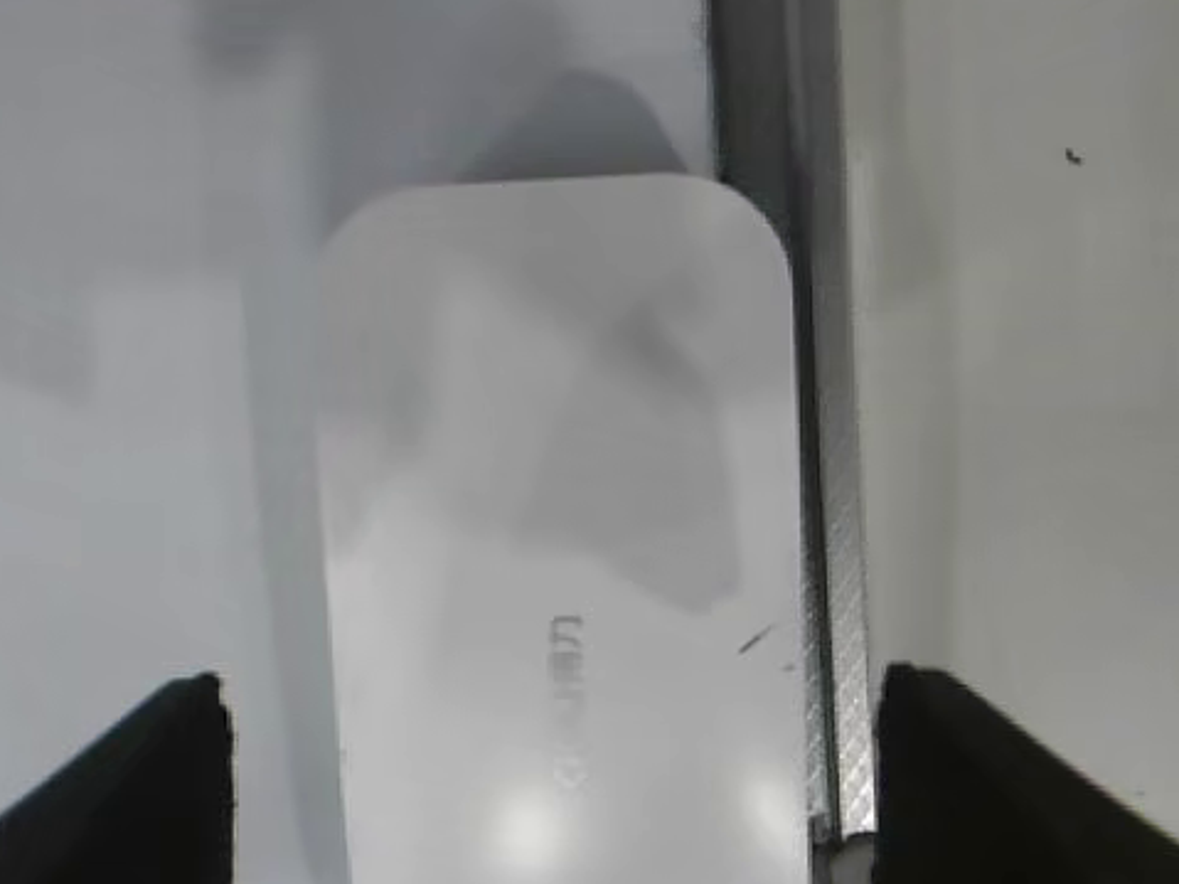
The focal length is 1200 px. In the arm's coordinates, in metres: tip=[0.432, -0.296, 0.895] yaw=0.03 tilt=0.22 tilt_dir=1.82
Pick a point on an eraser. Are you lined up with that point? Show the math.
Eraser: at (555, 666)
Going straight down, the gripper lands at: (554, 646)
Error right in the picture ≈ 0.000 m
Error up in the picture ≈ -0.003 m
Picture right, in the arm's axes = (cos(yaw), sin(yaw)) = (cos(0.03), sin(0.03)) = (1.000, 0.030)
Picture up, in the arm's axes = (-sin(yaw), cos(yaw)) = (-0.030, 1.000)
Move = error right × picture right + error up × picture up = 0.000 × (1.000, 0.030) + (-0.003) × (-0.030, 1.000) = (0.000, -0.003) m
Goal = tip + move = (0.432, -0.296) + (0.000, -0.003) = (0.432, -0.299) m
Length of the move = √(0.000² + (-0.003)²) = 0.003 m
Lined up (within 0.02 m)? 0.003 < 0.02, so yes
